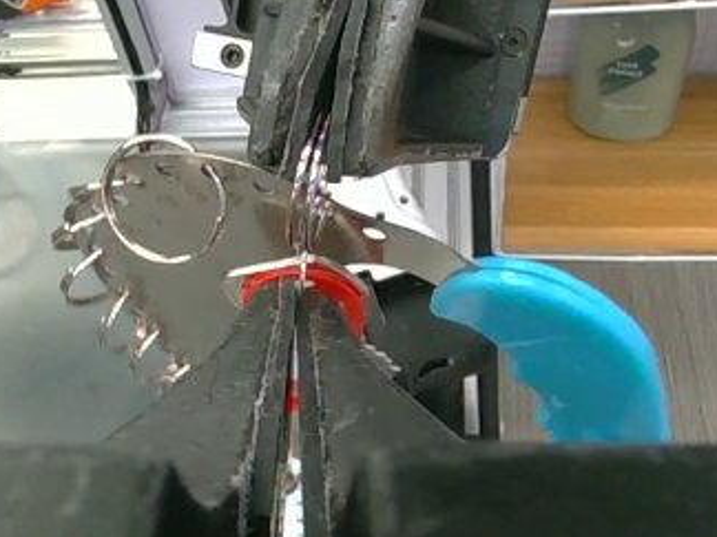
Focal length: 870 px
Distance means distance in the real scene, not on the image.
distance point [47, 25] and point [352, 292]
approx 88 cm
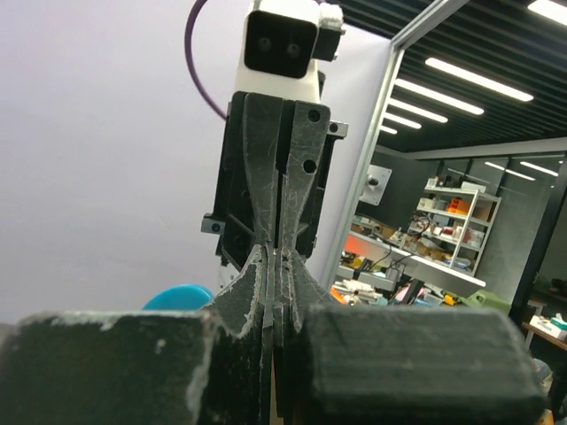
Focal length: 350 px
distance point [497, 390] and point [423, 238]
approx 605 cm
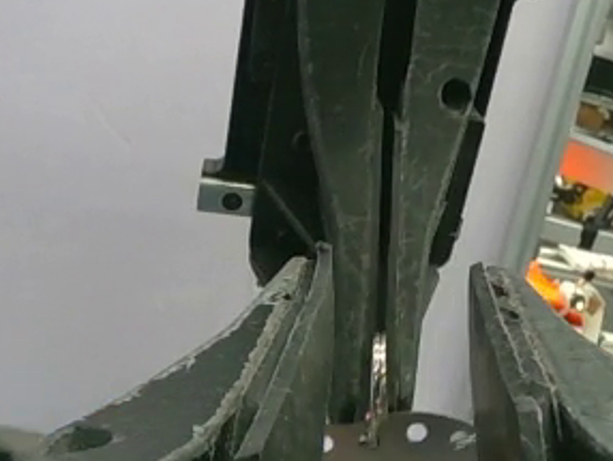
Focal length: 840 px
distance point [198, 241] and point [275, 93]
approx 68 cm
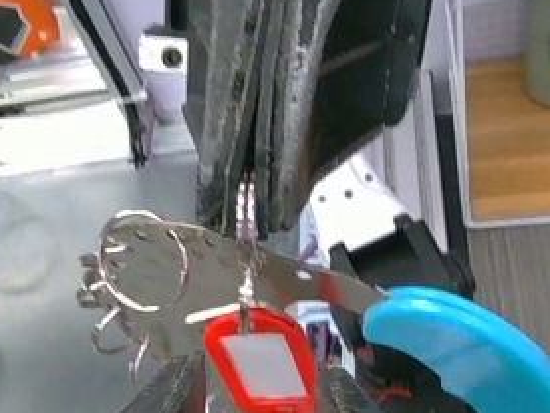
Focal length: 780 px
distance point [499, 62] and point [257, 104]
approx 66 cm
